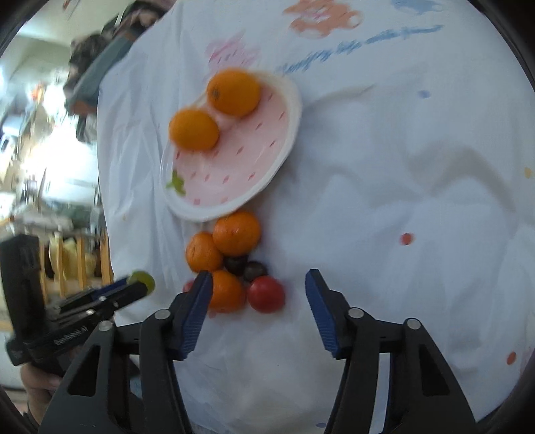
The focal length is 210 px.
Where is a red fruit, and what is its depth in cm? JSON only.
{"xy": [266, 294], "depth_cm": 15.5}
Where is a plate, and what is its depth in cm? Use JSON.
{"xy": [268, 180], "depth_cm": 16.4}
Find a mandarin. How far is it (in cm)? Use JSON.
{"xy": [225, 291], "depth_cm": 17.2}
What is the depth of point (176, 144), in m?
0.219
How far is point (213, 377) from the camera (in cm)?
17.1
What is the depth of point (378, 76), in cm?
13.6
